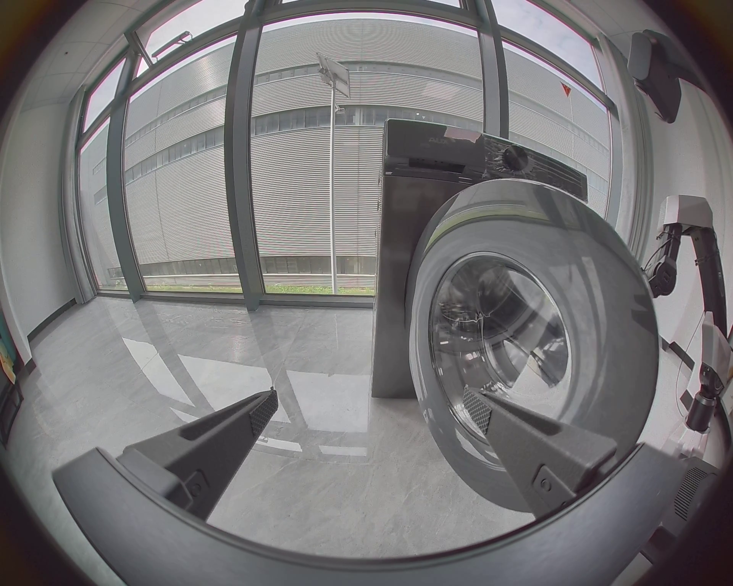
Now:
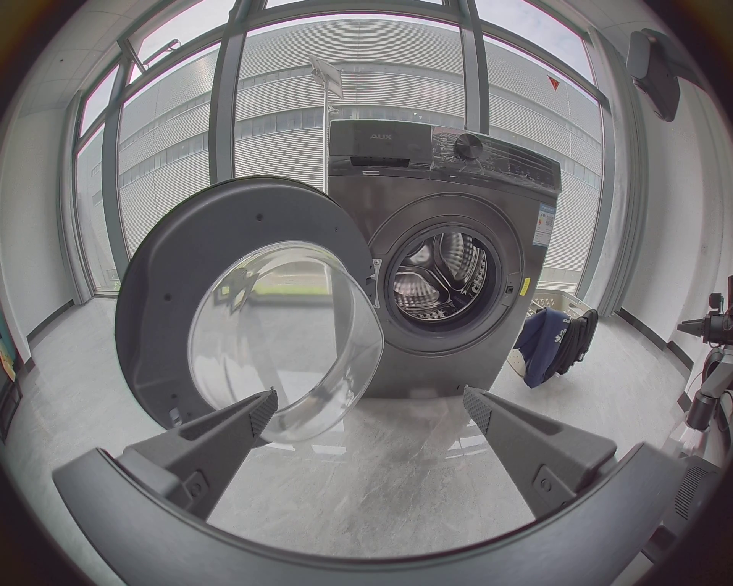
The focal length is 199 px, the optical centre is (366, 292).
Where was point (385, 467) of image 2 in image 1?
[422, 467]
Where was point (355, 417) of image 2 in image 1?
[388, 418]
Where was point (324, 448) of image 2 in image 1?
[361, 451]
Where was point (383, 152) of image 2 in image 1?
[441, 156]
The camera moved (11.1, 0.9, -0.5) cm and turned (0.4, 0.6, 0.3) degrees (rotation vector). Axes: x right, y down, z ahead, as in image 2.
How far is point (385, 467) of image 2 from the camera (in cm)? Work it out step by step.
In image 1: (422, 467)
Lens distortion: too large to triangulate
Estimated depth ≈ 46.4 cm
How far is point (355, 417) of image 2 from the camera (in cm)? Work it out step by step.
In image 1: (388, 418)
Lens distortion: too large to triangulate
Estimated depth ≈ 62.5 cm
